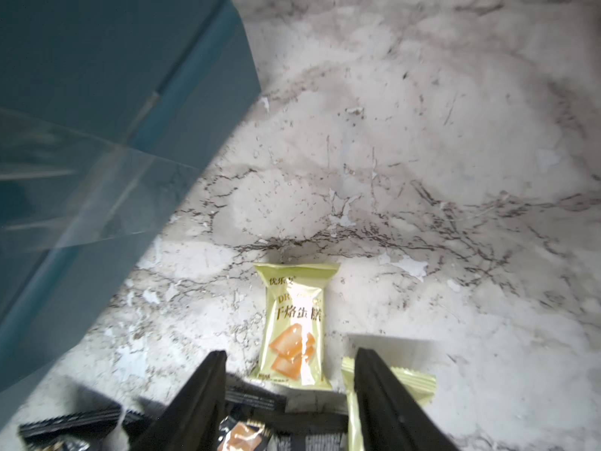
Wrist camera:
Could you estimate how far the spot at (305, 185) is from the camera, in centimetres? The spot at (305, 185) sits about 17.1 cm away.
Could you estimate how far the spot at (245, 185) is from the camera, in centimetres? The spot at (245, 185) sits about 17.0 cm away.
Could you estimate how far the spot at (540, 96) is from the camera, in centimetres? The spot at (540, 96) sits about 17.2 cm away.
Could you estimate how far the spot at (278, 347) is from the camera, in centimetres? The spot at (278, 347) sits about 15.7 cm away.
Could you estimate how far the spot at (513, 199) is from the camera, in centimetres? The spot at (513, 199) sits about 17.4 cm away.
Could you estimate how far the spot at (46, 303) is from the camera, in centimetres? The spot at (46, 303) sits about 10.5 cm away.
